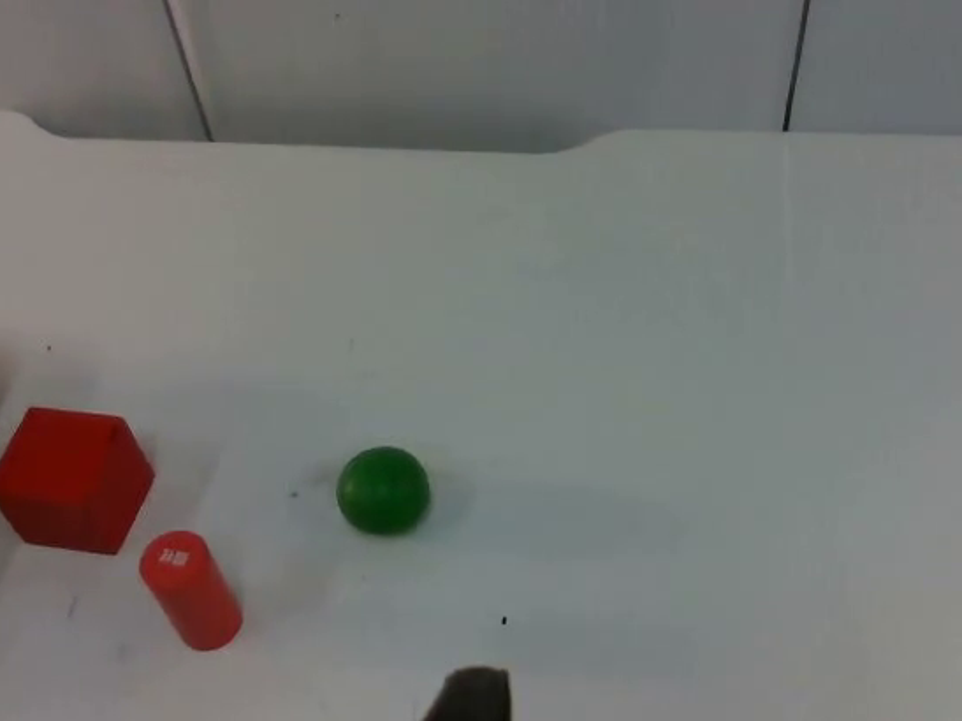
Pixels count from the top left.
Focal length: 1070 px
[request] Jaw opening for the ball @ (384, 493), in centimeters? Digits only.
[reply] 4
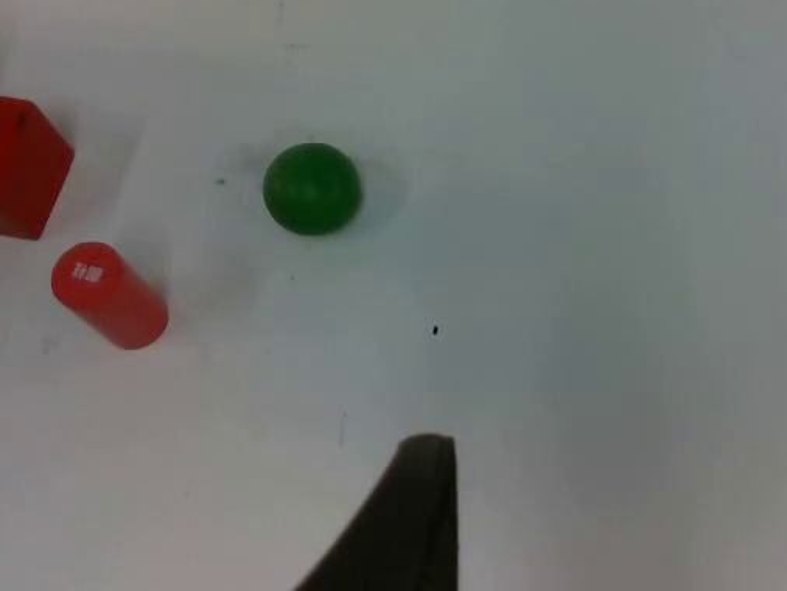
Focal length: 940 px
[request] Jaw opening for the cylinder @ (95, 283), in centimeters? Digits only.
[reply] 3
